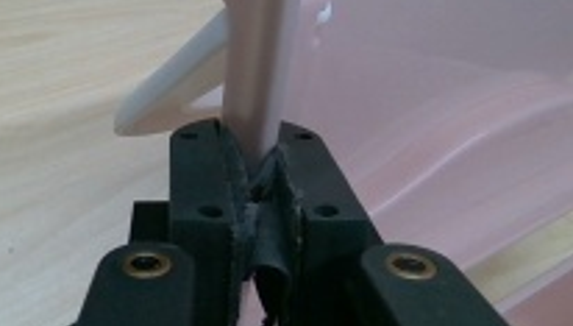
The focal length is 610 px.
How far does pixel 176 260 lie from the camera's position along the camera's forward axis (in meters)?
0.07

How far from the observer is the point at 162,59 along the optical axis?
1.208ft

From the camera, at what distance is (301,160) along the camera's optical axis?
0.326 ft

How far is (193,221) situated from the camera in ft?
0.26

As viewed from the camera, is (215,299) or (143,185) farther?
(143,185)

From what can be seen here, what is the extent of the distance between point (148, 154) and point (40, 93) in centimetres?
7.2

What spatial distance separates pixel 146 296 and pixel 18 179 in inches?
9.88

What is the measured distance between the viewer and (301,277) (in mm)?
84

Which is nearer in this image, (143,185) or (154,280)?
(154,280)

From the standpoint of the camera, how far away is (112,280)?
0.07 m

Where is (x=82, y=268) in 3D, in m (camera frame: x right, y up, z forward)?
(-0.095, -0.049, 0.272)

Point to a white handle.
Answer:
[171,87]

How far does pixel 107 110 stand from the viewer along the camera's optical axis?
33.2 cm

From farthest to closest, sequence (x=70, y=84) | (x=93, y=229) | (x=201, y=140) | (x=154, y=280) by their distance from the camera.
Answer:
(x=70, y=84) > (x=93, y=229) > (x=201, y=140) > (x=154, y=280)

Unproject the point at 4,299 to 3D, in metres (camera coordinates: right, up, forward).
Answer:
(-0.124, -0.060, 0.251)

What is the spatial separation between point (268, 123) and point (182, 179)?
21 millimetres

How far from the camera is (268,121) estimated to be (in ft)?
0.34
